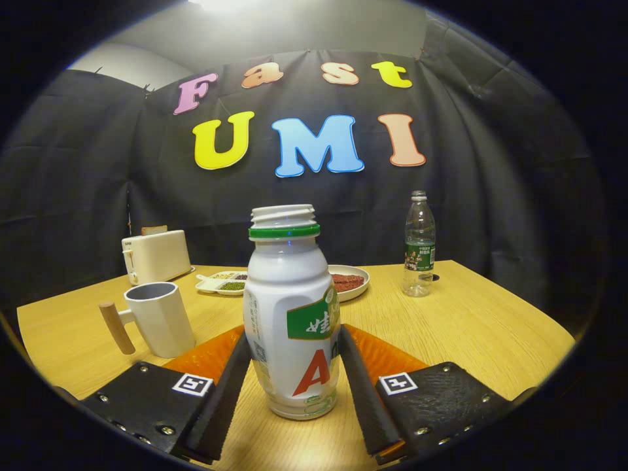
Report the depth value at the white toaster at (157, 255). Use mm. Answer: 575mm.
If I'm looking through this camera, how far away is the white juice bottle at (292, 314) (mm)? Answer: 96mm.
Let me know the depth of the wooden table at (463, 327). Use mm. Answer: 231mm.
Distance, the white toaster at (157, 255) to the wooden table at (463, 327) (mm)? Answer: 824mm.
The white cup at (161, 320) and pixel (212, 253): which of them is farther from the lens? Answer: Pixel (212, 253).
What's the camera's distance to pixel (289, 333) (mm)? Answer: 96mm.
Could you estimate how far pixel (340, 142) is from the camera (mm)? Answer: 810mm.
